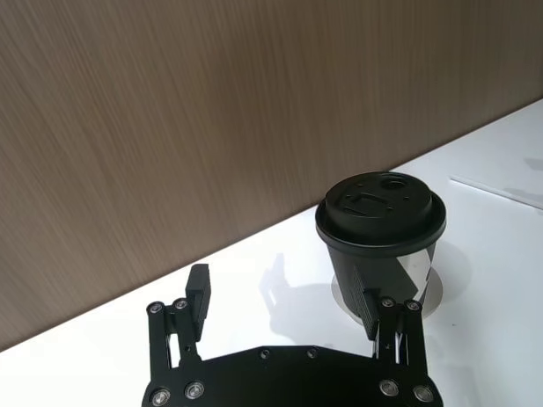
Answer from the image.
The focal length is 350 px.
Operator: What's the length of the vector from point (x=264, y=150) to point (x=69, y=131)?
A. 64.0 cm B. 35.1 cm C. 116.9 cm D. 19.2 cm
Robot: D. 19.2 cm
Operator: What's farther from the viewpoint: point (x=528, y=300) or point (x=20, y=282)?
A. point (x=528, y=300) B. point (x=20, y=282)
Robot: B. point (x=20, y=282)
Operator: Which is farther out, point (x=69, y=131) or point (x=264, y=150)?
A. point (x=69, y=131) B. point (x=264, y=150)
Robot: B. point (x=264, y=150)
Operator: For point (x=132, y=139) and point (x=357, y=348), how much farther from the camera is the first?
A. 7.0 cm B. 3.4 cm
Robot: A. 7.0 cm
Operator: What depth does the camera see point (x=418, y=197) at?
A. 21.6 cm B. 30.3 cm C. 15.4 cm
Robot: A. 21.6 cm
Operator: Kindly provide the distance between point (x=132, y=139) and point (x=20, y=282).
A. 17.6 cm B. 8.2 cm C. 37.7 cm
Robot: A. 17.6 cm
